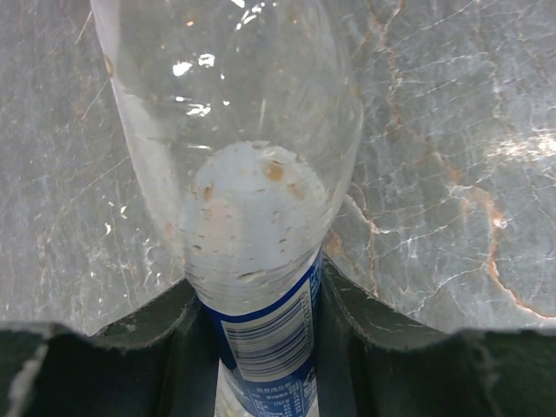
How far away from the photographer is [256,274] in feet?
0.275

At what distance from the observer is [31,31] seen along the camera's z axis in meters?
0.437

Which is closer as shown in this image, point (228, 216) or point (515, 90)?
point (228, 216)

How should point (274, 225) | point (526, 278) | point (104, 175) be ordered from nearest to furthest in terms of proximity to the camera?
point (274, 225) → point (526, 278) → point (104, 175)

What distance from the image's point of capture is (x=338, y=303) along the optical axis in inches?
3.61

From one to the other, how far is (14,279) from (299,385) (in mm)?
413

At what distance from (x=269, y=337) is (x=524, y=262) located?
0.522 feet

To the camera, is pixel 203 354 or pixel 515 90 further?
pixel 515 90

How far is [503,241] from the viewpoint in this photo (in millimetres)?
196

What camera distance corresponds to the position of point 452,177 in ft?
0.691

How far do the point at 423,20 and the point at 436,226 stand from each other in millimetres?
125

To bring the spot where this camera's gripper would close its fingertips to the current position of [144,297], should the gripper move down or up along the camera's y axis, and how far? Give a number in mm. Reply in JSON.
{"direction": "down", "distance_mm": 55}

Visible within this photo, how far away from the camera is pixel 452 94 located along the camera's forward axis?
215mm

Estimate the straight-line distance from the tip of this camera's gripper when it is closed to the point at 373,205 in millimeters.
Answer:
104

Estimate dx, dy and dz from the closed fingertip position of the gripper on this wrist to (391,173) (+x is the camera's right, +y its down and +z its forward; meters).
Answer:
(0.072, -0.040, 0.077)

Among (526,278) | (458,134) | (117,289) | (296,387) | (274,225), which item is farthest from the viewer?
(117,289)

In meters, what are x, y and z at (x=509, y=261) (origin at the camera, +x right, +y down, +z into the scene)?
(0.120, 0.028, 0.194)

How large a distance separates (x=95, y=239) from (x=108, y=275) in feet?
0.124

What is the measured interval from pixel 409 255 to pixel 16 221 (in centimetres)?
41.5

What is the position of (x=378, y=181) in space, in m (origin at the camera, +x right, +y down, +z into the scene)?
(0.061, -0.017, 0.230)

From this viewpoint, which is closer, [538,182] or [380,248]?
[538,182]

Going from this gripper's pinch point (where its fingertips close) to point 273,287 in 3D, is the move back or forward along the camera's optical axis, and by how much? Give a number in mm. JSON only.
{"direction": "back", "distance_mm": 63}

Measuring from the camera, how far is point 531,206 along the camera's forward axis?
192 mm

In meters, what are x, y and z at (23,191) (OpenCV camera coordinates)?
(-0.283, -0.019, 0.410)

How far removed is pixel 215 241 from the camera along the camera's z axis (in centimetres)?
8.3

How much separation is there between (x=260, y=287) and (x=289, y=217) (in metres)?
0.019

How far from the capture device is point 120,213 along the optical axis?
33.3 centimetres
